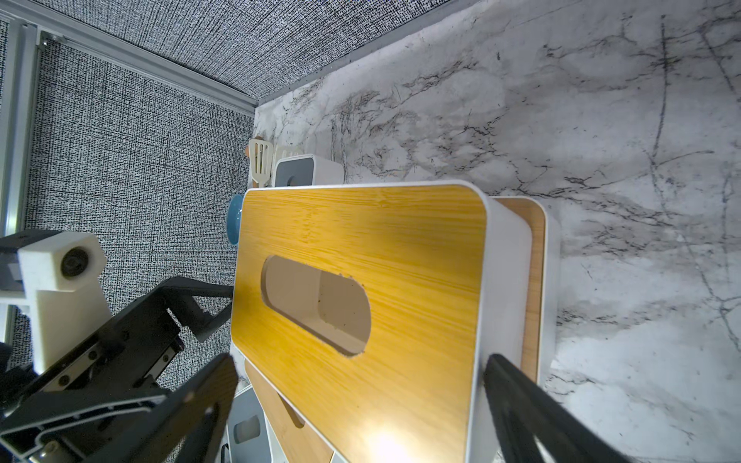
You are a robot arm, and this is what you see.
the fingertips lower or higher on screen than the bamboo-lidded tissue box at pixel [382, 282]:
lower
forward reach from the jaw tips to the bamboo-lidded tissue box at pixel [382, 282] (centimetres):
2.7
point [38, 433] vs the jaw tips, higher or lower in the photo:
lower
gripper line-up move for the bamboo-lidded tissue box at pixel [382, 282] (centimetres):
right 0.8; up 1.8
